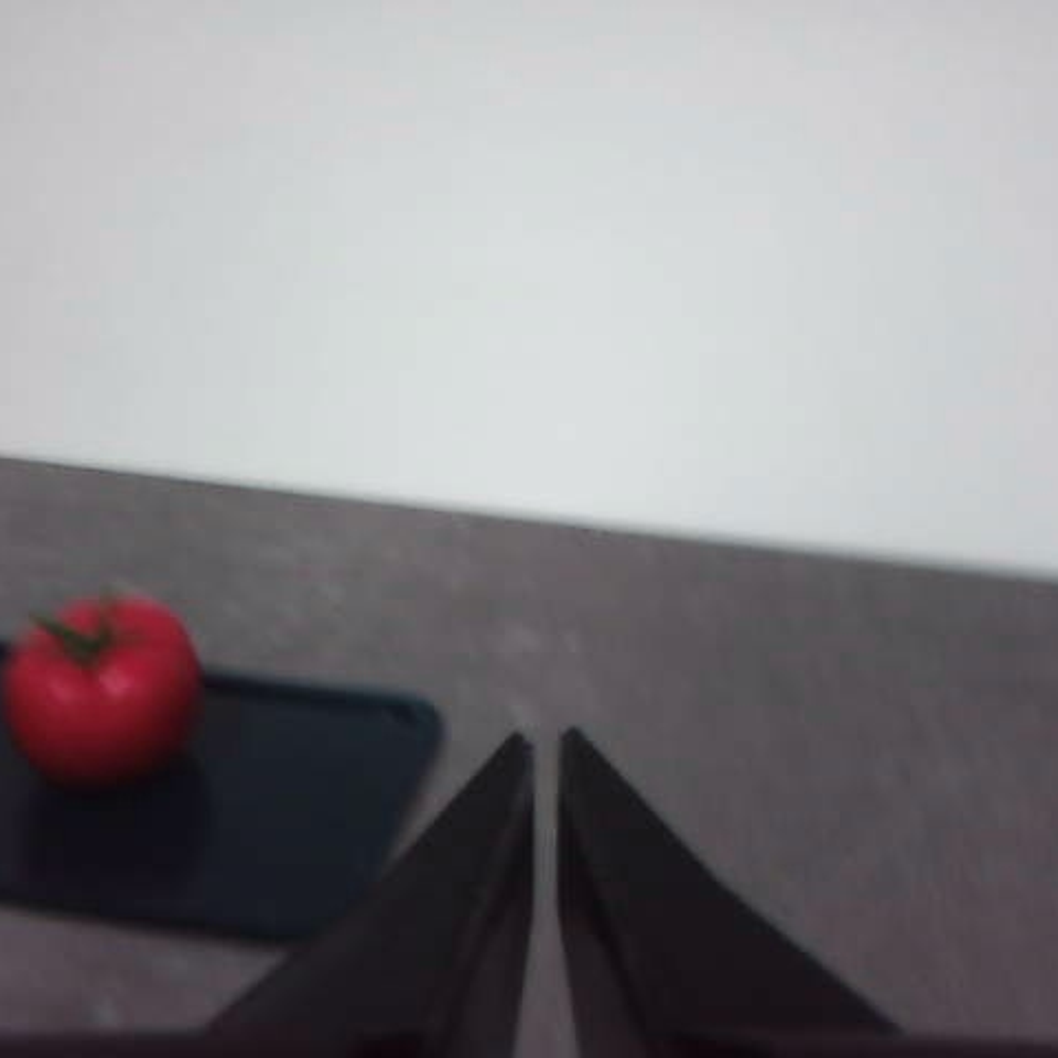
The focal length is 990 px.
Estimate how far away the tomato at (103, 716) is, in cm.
41.1
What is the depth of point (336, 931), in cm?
7.9
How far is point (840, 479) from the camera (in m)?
0.704
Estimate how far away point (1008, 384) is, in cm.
66.5
